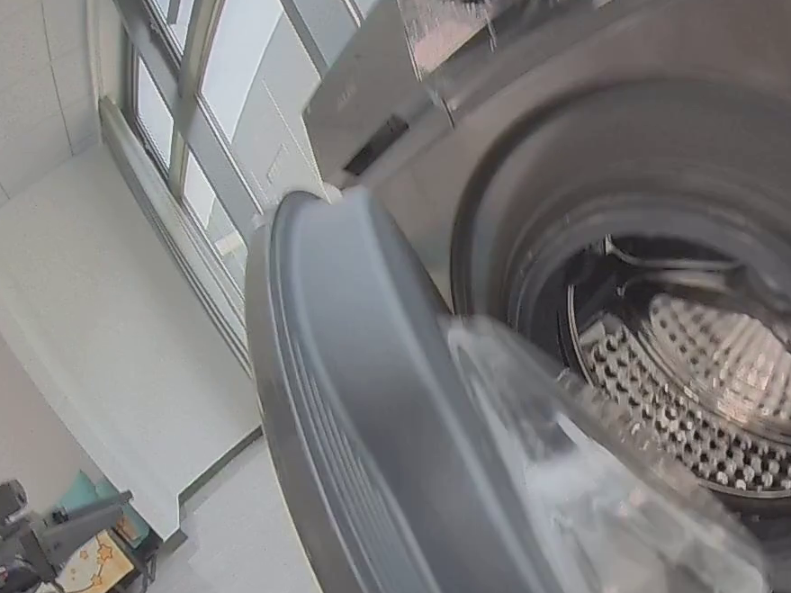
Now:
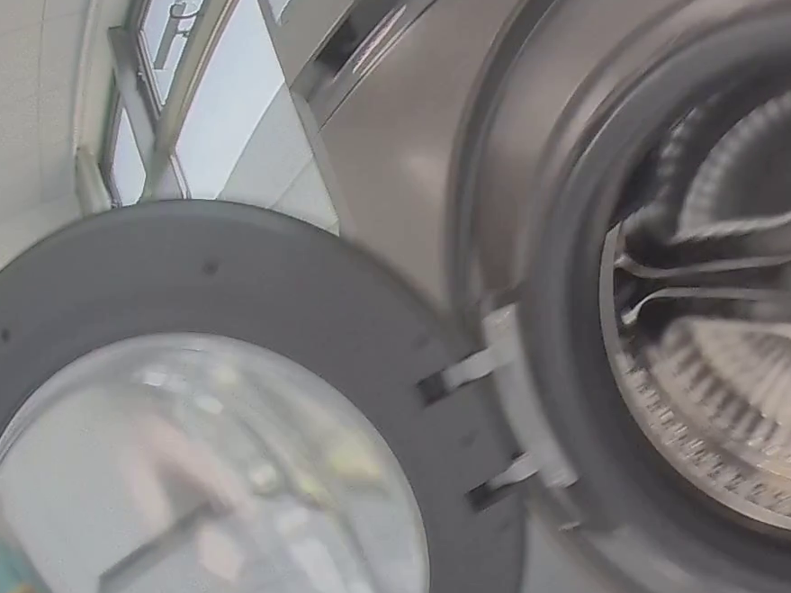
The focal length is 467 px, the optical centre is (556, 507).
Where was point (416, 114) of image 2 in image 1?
[424, 223]
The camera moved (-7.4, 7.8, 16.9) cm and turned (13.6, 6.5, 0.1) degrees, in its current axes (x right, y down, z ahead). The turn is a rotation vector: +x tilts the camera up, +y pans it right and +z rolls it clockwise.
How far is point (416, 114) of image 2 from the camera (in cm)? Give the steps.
Match in image 1: (424, 223)
Lens distortion: too large to triangulate
Estimated depth: about 22.1 cm
